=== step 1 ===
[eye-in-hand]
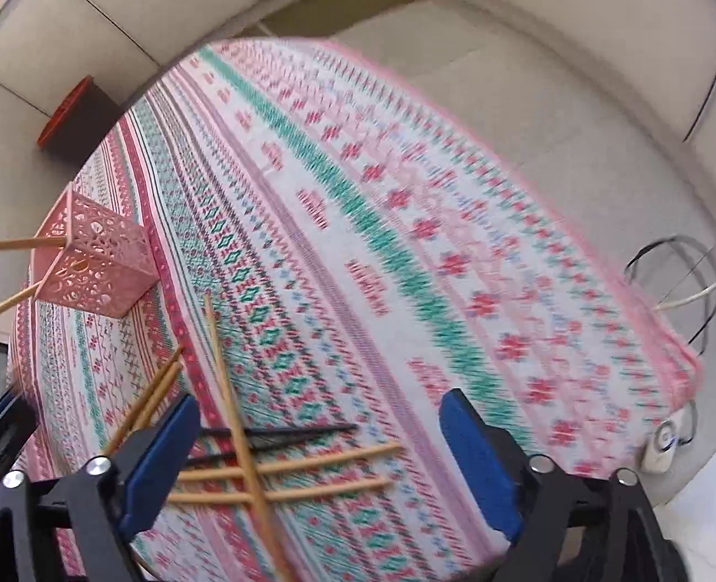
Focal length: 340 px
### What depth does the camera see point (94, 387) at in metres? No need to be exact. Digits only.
0.24

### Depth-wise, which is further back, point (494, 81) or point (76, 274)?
point (494, 81)

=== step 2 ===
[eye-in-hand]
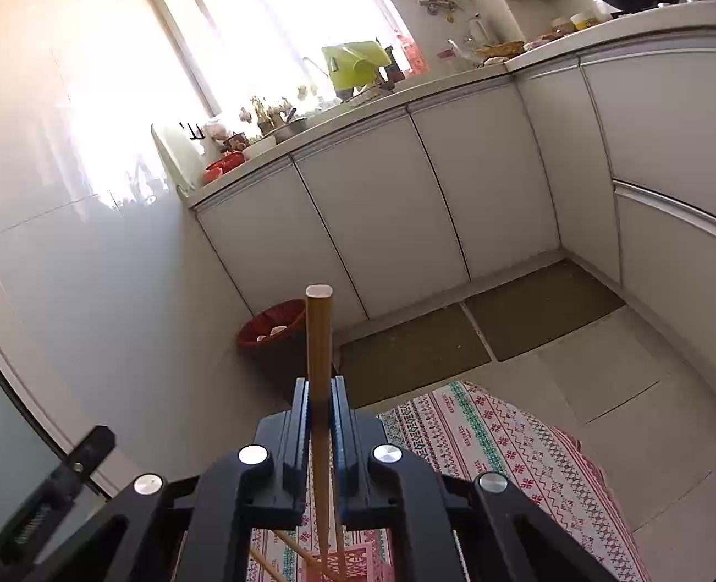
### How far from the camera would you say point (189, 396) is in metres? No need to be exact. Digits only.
0.74

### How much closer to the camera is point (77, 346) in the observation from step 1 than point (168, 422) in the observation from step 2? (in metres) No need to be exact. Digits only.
0.36

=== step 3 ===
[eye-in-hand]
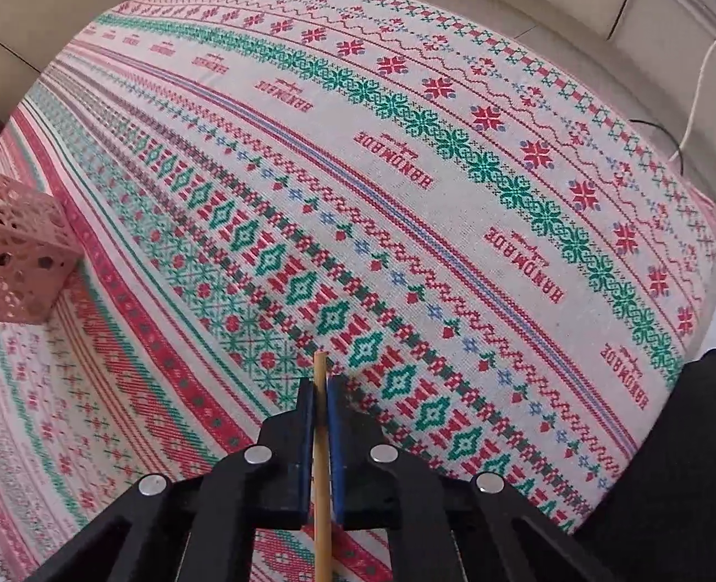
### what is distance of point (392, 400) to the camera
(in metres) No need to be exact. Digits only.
0.12

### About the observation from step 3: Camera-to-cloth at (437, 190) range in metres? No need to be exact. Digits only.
0.13

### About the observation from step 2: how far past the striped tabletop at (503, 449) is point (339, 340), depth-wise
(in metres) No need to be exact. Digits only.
0.90

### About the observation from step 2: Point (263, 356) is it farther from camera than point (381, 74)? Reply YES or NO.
NO

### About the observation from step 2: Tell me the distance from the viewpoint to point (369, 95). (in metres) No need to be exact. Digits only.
1.33

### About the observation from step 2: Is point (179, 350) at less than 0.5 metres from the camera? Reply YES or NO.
NO

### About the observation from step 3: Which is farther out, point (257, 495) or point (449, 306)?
point (449, 306)

